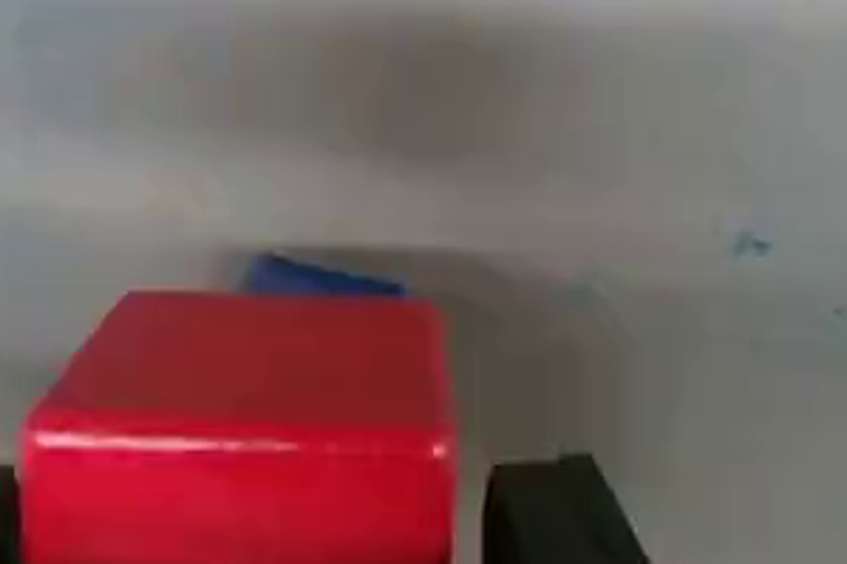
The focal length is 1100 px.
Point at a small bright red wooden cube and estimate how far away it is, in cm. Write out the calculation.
Pixel: (242, 452)
Edges: (23, 540), (448, 552)
Size in pixels = sqrt((448 - 23)**2 + (552 - 540)**2) = 425 px
Actual size ~ 4.7 cm
Depth = focal length * actual size / size in pixels = 1100 * 4.7 / 425 = 12.2 cm
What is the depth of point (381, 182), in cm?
22.0
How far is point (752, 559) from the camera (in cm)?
22.7
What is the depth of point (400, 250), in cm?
22.2
